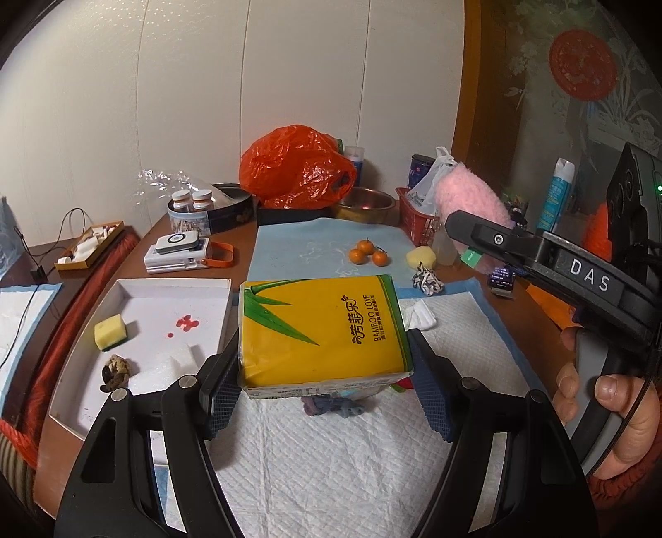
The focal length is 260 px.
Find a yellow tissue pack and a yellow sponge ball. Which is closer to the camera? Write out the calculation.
Yellow tissue pack: pixel (323, 327), depth ≈ 10.1 cm
Yellow sponge ball: pixel (421, 257), depth ≈ 52.7 cm
Comparison: 10.1 < 52.7
Closer: yellow tissue pack
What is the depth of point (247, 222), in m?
0.667
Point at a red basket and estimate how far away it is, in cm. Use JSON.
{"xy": [418, 226], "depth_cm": 59.9}
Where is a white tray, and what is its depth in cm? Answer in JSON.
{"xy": [137, 286], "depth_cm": 38.1}
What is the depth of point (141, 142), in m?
0.630
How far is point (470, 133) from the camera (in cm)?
70.6
